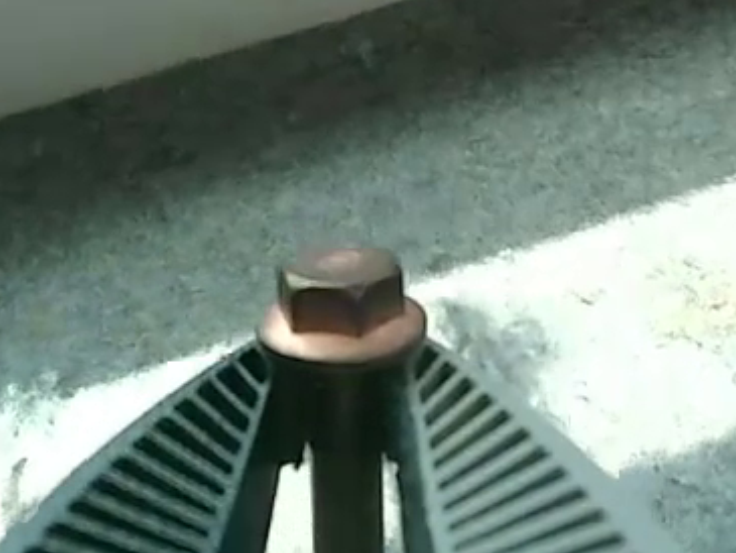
> What distance separates the copper bolt seen at x=343, y=323 from the camera? Round it. Don't use digits.
eleven centimetres
> What distance separates the point at x=466, y=315 from the camera? Round it. Don't use digits.
thirty-seven centimetres
> What distance separates the point at x=587, y=517 from the camera? Round it. Don't use digits.
nine centimetres
> What distance separates the point at x=726, y=378 from the camera? Round it. Don't use digits.
thirty-four centimetres
> What distance separates the point at x=335, y=481 from the camera? Round it. Don't use digits.
eleven centimetres
> What distance separates the point at x=611, y=63 from the camera? Round it. Don't use digits.
forty-five centimetres
> Depth of the point at x=702, y=449 from the viewer? Round it. Don't use digits.
thirty-three centimetres
> Range to the point at x=452, y=533? Round it. Don't use digits.
nine centimetres
